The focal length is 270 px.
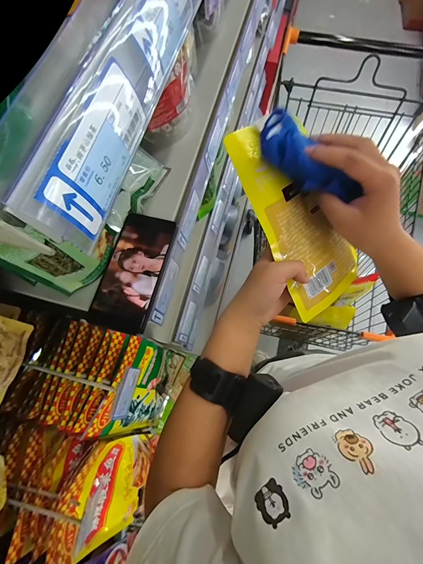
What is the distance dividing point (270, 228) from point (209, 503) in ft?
0.863

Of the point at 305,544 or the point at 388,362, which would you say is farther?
the point at 388,362

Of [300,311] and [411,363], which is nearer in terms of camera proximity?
[411,363]

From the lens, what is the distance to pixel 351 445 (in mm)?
162

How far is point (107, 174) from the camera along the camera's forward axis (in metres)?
0.152

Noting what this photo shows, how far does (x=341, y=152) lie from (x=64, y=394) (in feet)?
1.883

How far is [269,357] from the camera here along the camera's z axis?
132.8cm

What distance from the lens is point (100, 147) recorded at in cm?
14.5

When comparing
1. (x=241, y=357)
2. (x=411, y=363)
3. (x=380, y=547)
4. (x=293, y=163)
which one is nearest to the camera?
(x=380, y=547)

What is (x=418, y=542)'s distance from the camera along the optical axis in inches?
4.69

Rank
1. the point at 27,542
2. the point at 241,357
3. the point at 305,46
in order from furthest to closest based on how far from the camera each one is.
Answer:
the point at 305,46 > the point at 27,542 > the point at 241,357

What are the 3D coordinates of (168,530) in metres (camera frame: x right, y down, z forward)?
(-0.034, 0.200, 0.214)

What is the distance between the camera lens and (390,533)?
12.5cm

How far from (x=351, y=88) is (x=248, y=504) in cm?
96.5

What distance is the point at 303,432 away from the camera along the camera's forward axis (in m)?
0.182

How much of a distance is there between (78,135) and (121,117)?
1.40 inches

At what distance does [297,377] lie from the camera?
11.70 inches

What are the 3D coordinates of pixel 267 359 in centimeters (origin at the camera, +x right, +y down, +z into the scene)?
(27.9, 38.8, 132.9)

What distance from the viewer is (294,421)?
19.3cm

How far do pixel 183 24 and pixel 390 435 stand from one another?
1.040 feet

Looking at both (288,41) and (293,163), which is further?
(288,41)

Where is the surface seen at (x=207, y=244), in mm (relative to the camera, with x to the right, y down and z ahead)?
(-9, -96, 680)

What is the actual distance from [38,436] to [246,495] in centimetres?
48.6
